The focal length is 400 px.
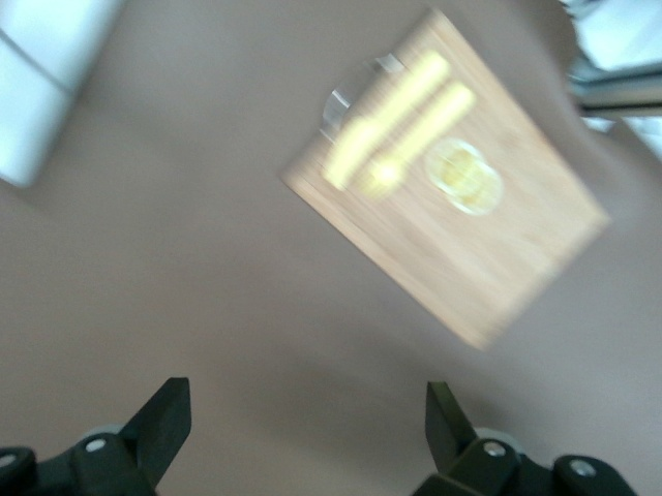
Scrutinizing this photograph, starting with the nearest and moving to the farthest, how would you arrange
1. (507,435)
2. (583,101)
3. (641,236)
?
(583,101)
(641,236)
(507,435)

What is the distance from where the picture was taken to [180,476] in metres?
0.53

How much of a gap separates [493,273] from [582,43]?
0.28 meters

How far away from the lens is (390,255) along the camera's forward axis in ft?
1.58

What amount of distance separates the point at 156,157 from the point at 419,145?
0.28 meters

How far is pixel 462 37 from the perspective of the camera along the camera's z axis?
428 mm

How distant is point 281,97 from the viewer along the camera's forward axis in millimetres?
419

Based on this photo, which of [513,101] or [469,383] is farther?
[469,383]

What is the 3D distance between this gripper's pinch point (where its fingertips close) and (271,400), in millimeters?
389

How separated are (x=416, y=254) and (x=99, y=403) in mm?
425

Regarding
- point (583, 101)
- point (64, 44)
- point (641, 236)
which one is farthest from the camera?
point (641, 236)

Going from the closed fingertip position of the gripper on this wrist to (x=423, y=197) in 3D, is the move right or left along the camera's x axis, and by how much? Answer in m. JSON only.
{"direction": "right", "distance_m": 0.114}

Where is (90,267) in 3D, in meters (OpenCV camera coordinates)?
(-0.267, 0.016, 0.436)

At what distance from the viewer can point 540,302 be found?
0.55 m

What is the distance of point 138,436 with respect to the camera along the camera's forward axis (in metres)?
0.12

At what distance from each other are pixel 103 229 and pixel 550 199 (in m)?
0.52

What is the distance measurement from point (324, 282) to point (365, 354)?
11.9 centimetres

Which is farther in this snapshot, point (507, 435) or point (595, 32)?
point (507, 435)

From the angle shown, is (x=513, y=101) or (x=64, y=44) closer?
(x=64, y=44)

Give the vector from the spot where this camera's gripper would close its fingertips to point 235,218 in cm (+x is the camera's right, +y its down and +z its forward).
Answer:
(-10.0, -10.0, 28.3)

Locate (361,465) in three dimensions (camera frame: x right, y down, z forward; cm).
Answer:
(4.0, 31.1, 58.0)

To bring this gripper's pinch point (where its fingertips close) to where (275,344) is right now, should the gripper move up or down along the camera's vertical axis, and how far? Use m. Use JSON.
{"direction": "down", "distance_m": 0.053}

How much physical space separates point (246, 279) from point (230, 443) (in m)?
0.23

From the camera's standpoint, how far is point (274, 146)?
0.43m

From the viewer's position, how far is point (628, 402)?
632 mm

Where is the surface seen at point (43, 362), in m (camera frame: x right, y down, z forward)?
(-0.334, 0.126, 0.457)

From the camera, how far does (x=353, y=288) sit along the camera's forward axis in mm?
497
